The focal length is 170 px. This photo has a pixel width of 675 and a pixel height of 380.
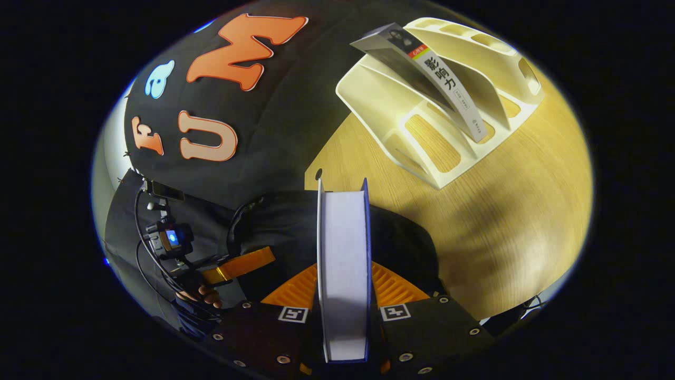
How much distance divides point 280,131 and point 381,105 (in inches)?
16.58

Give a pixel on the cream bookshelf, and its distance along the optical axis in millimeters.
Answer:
(422, 105), 305 millimeters

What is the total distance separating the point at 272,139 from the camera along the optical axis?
61.6cm

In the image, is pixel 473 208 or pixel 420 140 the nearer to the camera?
pixel 473 208

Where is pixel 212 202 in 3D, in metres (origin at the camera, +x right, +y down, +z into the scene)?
(-0.765, 0.056, 0.818)

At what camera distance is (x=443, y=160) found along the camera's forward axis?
24.6 cm

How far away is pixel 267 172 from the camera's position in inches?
30.53

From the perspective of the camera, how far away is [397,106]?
32.6 centimetres

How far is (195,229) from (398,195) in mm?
914

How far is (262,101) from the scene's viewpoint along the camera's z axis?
449 mm

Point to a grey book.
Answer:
[437,73]

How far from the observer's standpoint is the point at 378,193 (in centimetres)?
36.3

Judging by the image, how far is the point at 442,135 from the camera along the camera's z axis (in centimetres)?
25.5

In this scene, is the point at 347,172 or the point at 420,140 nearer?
the point at 420,140

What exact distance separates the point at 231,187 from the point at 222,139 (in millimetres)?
356

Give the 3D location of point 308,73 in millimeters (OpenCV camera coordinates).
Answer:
(-94, -433, 397)

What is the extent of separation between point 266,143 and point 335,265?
66.3cm

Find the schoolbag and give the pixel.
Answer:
(401,231)

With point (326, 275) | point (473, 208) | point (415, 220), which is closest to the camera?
point (326, 275)

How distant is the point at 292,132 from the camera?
2.004ft
